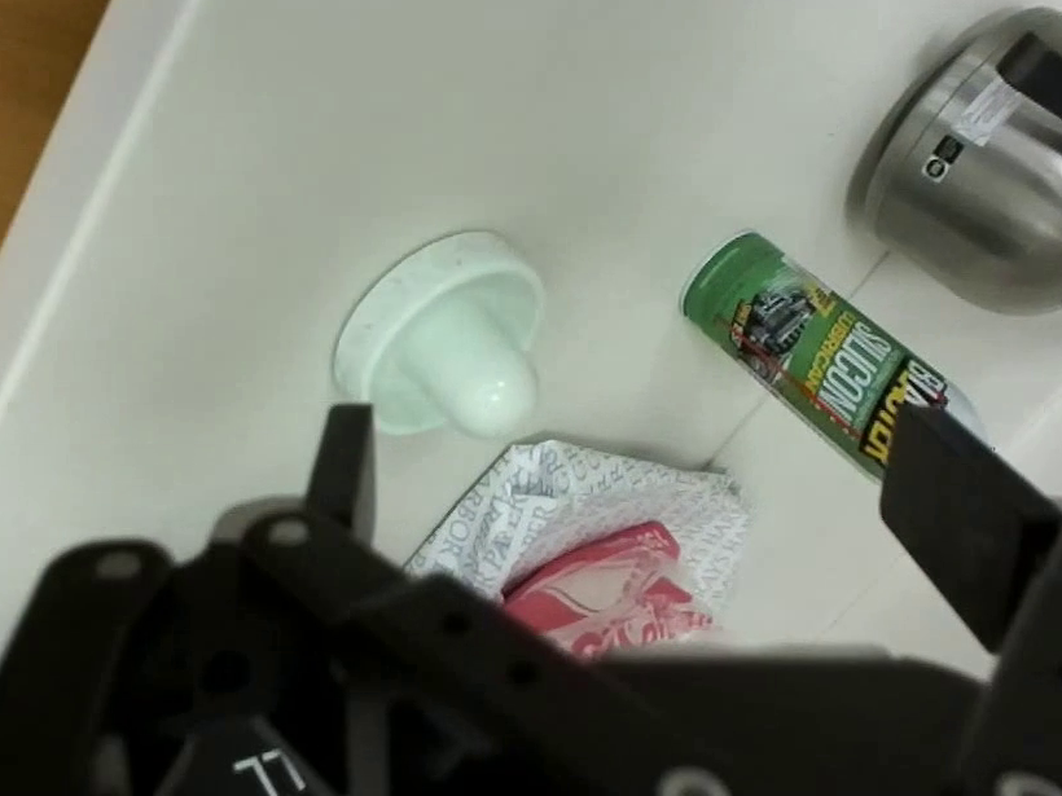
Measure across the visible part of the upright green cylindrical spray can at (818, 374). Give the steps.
Actual size ≈ 6.4 cm
Endpoints: (792, 407), (866, 316)
Size in the image = sqrt((866 - 792)^2 + (407 - 316)^2) = 117 px
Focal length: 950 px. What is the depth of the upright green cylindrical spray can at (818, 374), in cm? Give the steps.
Depth = focal length * actual size / size in the image = 950 * 6.4 / 117 = 52.0 cm
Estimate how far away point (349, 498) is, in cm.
12.6
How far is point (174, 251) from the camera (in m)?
0.316
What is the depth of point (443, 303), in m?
0.393
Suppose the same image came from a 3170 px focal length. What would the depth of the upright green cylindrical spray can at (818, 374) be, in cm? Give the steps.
Depth = focal length * actual size / size in the image = 3170 * 6.4 / 117 = 173.4 cm
